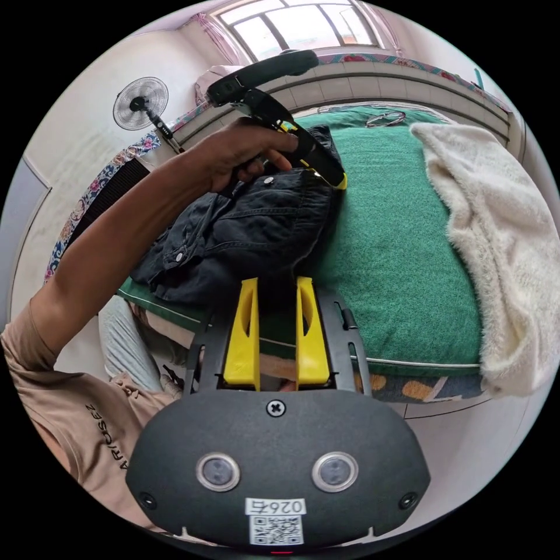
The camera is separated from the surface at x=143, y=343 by 17.9 in.
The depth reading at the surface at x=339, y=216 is 9.2 in.
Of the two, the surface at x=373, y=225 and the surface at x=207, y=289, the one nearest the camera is the surface at x=373, y=225.
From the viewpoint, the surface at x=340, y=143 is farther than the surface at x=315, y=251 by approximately 3.6 in.
